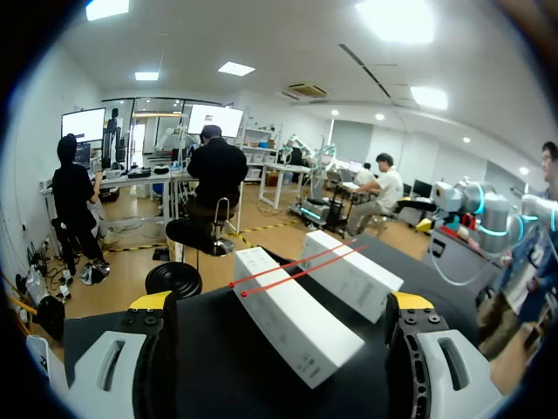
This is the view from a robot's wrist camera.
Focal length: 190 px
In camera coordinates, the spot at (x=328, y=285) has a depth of 448 millimetres.
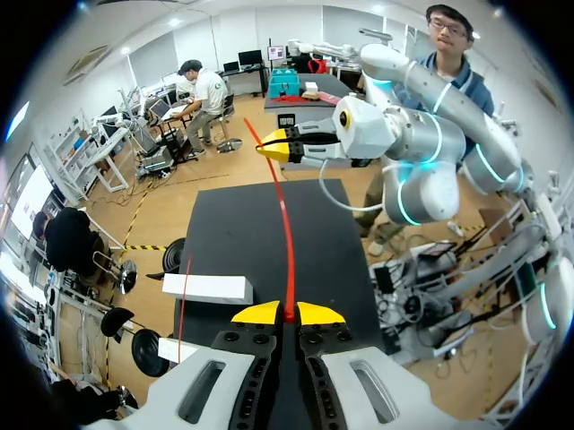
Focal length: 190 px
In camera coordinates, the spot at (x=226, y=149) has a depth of 2350 millimetres.
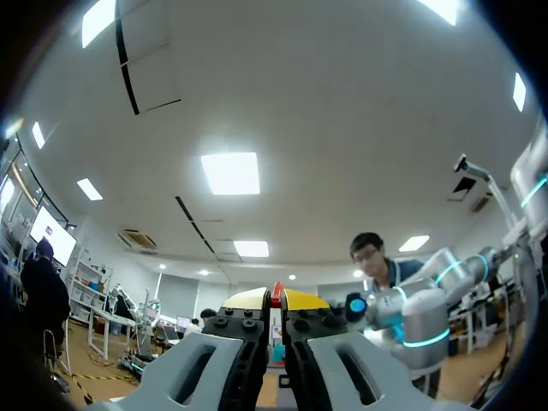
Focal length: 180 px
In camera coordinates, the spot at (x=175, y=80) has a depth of 1044 millimetres.
